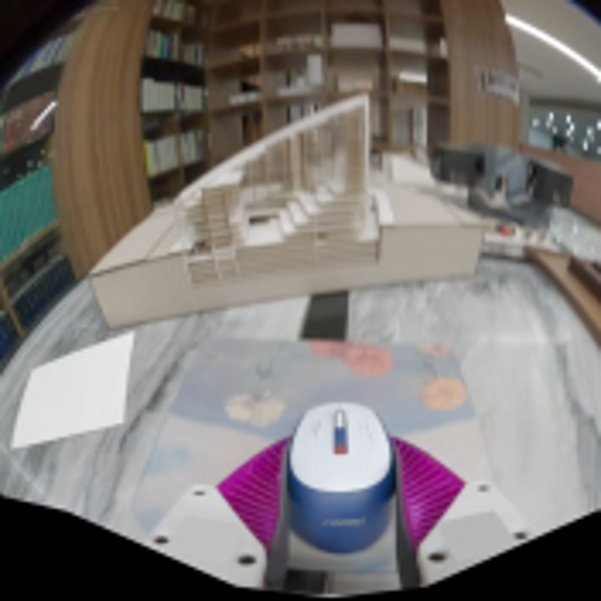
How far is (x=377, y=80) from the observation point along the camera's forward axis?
2.235 meters

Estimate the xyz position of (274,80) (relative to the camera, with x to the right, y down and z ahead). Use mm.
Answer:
(-370, -2534, 2701)

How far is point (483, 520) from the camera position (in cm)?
6.0

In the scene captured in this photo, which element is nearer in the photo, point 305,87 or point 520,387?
point 520,387

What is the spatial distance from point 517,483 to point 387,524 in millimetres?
109

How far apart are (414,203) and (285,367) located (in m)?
0.345

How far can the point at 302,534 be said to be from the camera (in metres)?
0.124

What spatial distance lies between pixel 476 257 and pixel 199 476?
0.433 meters

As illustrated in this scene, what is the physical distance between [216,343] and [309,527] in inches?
8.92

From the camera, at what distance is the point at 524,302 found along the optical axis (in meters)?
0.338

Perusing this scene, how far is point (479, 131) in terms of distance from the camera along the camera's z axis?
197.2cm

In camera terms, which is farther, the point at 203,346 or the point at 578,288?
the point at 578,288

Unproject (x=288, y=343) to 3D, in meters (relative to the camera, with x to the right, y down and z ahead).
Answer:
(-0.013, 0.043, 0.304)

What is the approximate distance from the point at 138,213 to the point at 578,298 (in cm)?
203.5

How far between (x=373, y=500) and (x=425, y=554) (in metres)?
0.060

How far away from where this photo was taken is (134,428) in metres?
0.217

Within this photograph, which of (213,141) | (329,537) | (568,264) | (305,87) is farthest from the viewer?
(213,141)

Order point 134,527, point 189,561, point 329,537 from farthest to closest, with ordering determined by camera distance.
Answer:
point 134,527, point 329,537, point 189,561

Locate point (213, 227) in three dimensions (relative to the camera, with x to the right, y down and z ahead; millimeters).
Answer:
(-100, -84, 324)

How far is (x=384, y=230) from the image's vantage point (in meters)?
0.351

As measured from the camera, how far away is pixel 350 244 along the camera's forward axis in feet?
1.164

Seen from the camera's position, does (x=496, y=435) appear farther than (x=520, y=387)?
No

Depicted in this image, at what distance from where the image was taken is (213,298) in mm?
365
